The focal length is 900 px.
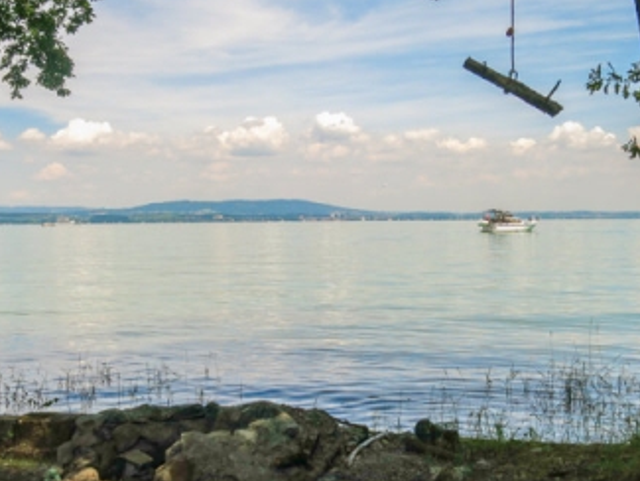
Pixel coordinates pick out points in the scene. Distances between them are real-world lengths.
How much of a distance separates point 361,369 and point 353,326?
8.24 meters

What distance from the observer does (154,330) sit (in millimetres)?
27302

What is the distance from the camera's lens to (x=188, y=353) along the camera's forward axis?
22.5m

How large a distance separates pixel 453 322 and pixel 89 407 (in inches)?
600

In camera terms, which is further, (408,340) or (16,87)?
(408,340)

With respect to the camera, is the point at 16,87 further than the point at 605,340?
No

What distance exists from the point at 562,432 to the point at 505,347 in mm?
10757

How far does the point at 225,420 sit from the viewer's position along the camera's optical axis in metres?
7.47

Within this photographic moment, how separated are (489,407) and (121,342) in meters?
13.2

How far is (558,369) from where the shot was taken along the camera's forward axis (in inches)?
737

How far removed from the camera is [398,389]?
17.0 metres

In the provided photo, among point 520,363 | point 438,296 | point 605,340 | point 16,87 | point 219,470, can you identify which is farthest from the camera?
point 438,296

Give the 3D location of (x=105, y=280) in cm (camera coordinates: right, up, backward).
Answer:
(-1212, -228, -5090)

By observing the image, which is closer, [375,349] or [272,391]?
[272,391]

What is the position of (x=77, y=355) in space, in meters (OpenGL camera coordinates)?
(-6.05, -2.88, -22.53)

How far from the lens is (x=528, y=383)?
55.0 feet

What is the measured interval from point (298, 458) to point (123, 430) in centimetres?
158

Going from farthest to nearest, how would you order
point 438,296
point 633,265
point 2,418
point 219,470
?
point 633,265, point 438,296, point 2,418, point 219,470

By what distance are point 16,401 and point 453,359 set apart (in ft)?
32.1

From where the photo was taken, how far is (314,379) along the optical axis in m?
18.4

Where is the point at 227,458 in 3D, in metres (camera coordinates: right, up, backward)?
(-0.66, -1.56, -6.47)

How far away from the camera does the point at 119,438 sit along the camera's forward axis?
7.35 meters

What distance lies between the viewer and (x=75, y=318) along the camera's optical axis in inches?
1230
